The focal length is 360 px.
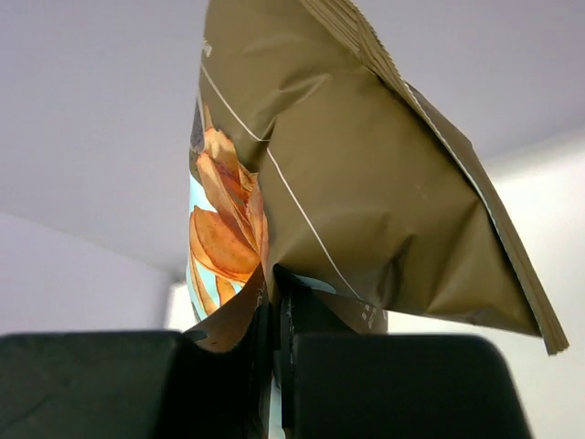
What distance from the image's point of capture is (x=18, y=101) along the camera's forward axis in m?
0.423

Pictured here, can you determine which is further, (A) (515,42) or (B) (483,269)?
(A) (515,42)

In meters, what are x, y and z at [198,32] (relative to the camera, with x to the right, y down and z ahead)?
(-0.092, -0.182, 0.344)

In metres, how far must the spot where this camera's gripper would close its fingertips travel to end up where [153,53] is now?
0.320

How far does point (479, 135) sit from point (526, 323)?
1.390 feet

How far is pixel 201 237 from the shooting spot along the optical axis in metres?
0.161

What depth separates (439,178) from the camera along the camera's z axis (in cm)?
9.9

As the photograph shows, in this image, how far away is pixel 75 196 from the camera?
594 millimetres

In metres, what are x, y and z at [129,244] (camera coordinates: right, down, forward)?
(-0.344, 0.047, 0.750)

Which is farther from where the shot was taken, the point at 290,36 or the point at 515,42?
the point at 515,42

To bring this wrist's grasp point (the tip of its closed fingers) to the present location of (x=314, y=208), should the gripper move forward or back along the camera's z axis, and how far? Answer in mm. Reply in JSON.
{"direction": "back", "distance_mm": 47}

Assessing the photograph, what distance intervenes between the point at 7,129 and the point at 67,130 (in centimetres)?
7.7

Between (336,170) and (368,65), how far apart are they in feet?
0.106

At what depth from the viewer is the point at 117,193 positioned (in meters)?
0.583

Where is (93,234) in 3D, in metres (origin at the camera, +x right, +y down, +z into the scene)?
(-0.398, 0.025, 0.711)

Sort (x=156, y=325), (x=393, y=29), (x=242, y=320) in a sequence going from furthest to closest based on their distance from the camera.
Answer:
(x=156, y=325)
(x=393, y=29)
(x=242, y=320)

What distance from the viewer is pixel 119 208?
2.045 feet

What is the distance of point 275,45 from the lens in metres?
0.114

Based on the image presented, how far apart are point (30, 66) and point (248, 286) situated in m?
0.421

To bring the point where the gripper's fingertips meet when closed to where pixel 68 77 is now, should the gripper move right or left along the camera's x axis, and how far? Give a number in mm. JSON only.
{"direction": "left", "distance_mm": 243}

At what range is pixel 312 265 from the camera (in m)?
0.102

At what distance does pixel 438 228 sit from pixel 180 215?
598 millimetres

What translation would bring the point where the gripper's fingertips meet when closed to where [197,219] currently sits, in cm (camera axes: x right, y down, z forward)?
(-3.8, -2.0, 1.3)

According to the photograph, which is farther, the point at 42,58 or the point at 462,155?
the point at 42,58

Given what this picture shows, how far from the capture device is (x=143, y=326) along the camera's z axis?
79.4cm

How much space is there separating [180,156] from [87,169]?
0.153m

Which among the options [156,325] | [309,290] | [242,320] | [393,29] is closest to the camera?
[242,320]
